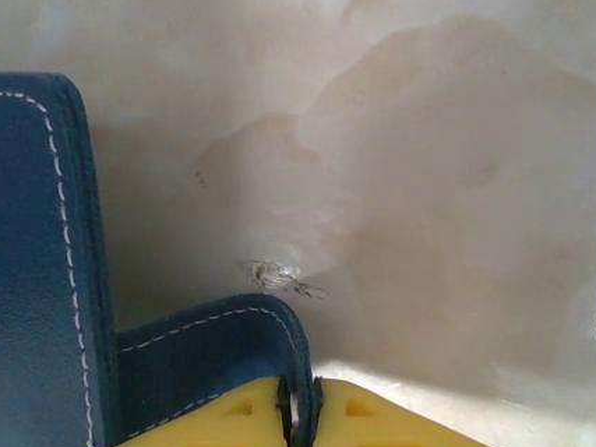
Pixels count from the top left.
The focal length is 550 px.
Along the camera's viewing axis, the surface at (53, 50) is 99 millimeters out.
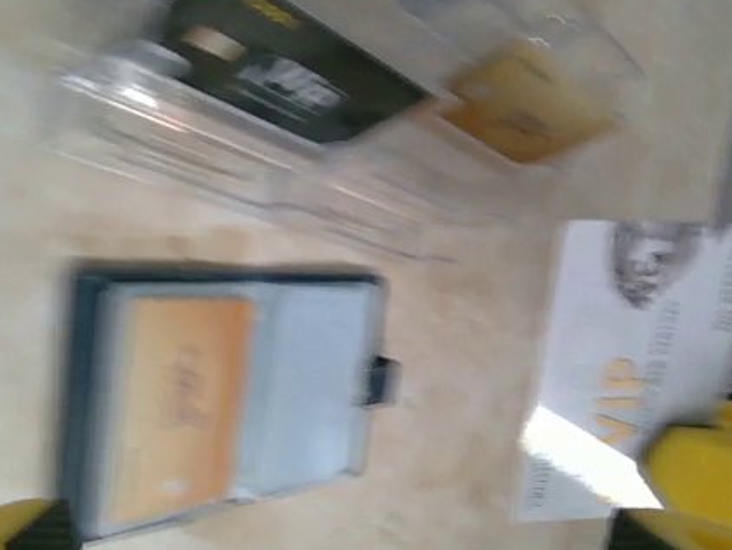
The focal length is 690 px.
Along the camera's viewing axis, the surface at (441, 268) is 383 millimeters out.
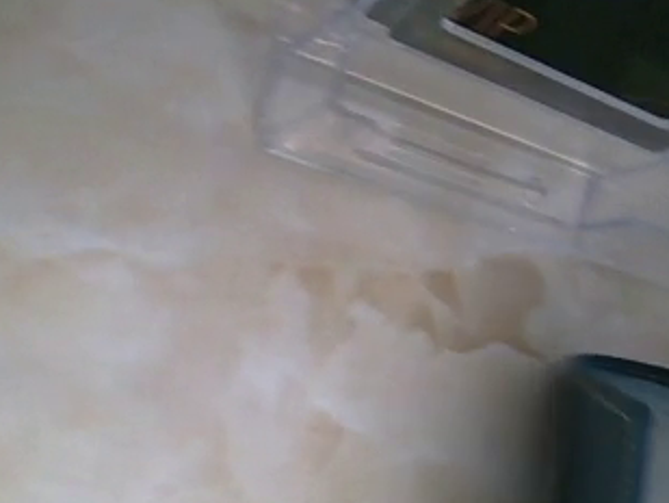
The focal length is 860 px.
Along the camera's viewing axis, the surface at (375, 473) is 213 millimeters out.
